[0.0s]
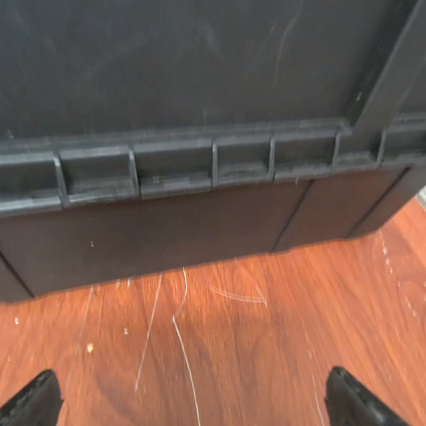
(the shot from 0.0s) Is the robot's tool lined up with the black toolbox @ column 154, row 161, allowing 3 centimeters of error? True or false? False
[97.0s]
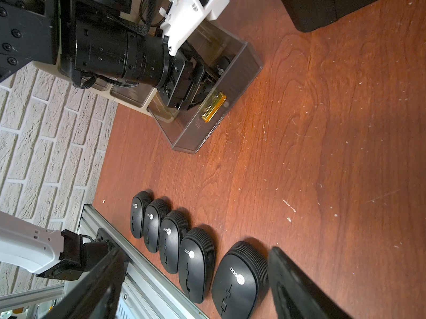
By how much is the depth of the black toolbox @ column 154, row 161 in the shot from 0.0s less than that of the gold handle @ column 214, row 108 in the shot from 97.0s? 18.7 centimeters
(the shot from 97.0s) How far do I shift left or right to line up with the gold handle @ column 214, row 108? 2.4 centimeters right
